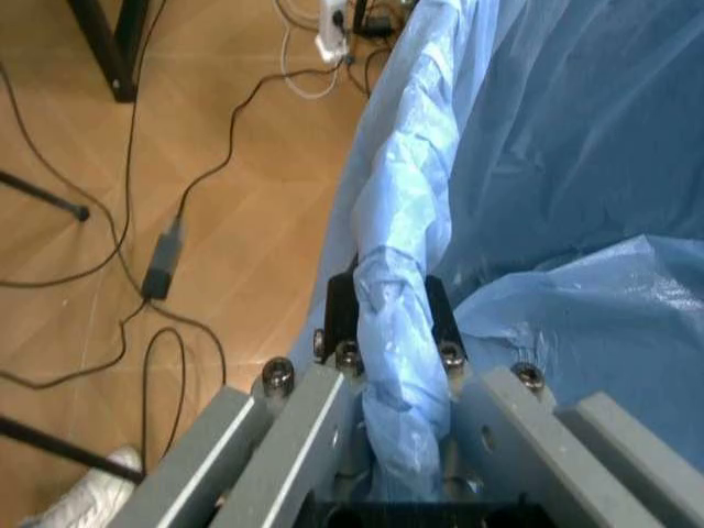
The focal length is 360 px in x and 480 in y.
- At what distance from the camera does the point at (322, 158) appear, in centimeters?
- From the lens, the point at (322, 158) is about 108.3 cm away.
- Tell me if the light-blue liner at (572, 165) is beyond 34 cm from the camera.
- no
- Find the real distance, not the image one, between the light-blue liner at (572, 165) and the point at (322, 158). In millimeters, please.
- The distance of the light-blue liner at (572, 165) from the point at (322, 158) is about 932 mm.
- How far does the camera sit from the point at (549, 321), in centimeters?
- The z-distance from the camera to the point at (549, 321) is 22.1 cm.
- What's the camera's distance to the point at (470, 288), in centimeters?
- In this image, the depth of the point at (470, 288) is roughly 24.3 cm.
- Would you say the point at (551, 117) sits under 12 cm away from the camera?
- no
